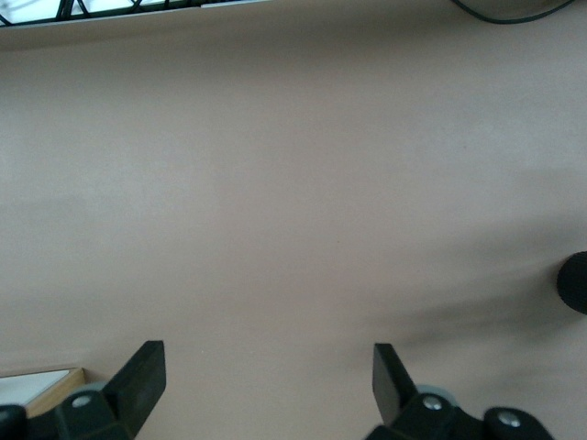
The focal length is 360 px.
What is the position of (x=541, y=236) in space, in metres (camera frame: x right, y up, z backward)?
(0.383, -0.024, -0.548)

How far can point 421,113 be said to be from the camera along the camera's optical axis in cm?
54.0

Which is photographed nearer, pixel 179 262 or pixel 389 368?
pixel 389 368

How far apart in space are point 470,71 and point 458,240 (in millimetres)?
258

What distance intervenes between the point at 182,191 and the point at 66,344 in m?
0.314

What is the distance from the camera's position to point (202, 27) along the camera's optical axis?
21.20 inches

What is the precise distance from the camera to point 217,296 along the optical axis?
561mm

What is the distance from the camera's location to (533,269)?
1.808 feet

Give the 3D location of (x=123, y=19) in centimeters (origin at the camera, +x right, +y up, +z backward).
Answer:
(-26.5, 31.1, -54.0)

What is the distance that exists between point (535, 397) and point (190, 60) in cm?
76.1

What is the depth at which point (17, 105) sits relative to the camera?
54.9 cm

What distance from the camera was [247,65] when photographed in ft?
1.773

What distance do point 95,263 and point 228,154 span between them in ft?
0.902

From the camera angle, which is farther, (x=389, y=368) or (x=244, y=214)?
(x=244, y=214)

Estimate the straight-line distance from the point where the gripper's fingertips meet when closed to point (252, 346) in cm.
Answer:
42.9

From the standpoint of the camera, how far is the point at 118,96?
1.794ft

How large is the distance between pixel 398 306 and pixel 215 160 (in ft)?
1.202

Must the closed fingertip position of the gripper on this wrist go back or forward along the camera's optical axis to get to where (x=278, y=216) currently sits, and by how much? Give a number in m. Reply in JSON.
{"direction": "forward", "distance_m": 0.389}

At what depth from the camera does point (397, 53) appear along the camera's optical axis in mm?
535

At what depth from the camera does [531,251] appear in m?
0.549

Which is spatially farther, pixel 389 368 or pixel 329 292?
pixel 329 292

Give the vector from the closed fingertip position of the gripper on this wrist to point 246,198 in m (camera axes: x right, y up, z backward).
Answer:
(-0.066, 0.095, -0.388)

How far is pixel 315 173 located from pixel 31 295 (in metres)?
0.495

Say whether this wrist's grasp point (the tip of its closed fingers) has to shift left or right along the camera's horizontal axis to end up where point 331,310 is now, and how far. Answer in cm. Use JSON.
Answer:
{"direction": "right", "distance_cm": 6.7}

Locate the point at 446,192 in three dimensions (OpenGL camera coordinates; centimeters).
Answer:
(23.2, 4.4, -54.7)
